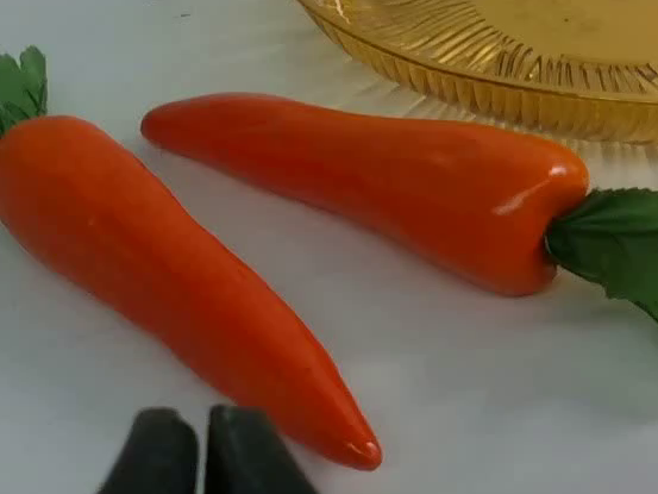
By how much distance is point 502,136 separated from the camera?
0.964ft

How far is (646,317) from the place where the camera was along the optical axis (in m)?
0.30

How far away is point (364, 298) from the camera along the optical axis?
306mm

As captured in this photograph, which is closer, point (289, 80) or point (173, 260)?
point (173, 260)

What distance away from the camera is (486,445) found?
0.27 m

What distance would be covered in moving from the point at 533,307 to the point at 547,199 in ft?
0.12

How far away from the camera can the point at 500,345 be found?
0.29 meters

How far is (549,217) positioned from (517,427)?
0.05 meters

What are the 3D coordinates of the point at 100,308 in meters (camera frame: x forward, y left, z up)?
(0.305, 0.066, -0.018)

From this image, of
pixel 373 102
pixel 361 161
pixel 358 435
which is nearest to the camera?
pixel 358 435

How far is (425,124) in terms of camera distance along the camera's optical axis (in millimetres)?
305

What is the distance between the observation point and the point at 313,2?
34.8 cm

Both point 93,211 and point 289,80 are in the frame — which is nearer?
point 93,211

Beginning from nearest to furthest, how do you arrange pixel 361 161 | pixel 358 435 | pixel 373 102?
pixel 358 435 → pixel 361 161 → pixel 373 102

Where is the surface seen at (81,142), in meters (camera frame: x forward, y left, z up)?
(0.297, 0.069, 0.030)

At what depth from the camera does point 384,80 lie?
0.38 m

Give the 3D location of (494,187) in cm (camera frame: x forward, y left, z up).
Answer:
(28.1, -4.1, 1.5)

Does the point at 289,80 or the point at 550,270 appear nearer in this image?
the point at 550,270

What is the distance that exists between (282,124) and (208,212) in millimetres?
37

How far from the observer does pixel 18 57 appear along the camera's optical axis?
1.319 ft

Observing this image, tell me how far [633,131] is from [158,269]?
0.15 m

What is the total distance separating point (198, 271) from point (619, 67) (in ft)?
0.59

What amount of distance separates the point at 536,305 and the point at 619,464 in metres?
0.05
